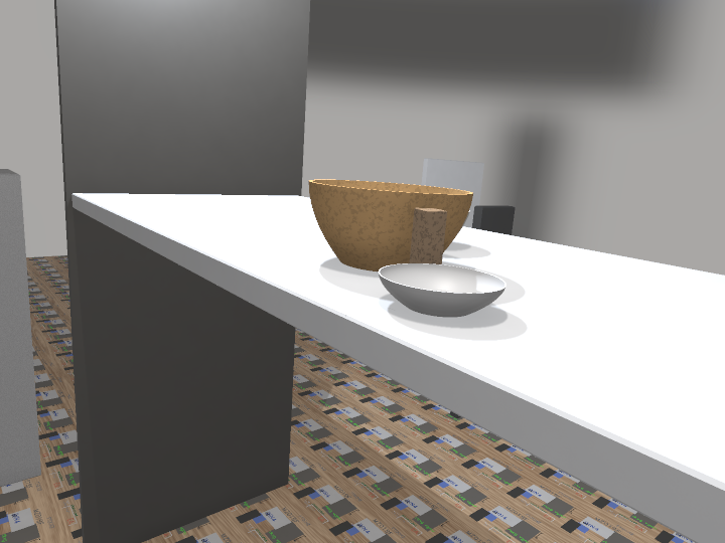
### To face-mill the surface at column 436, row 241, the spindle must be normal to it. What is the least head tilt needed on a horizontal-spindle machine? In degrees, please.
0°

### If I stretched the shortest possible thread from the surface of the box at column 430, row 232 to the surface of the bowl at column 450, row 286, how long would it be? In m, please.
0.007 m

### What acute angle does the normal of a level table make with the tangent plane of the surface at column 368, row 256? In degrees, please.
35°

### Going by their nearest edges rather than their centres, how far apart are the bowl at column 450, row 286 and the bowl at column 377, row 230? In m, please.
0.046 m

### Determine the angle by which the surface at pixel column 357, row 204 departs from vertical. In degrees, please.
12°

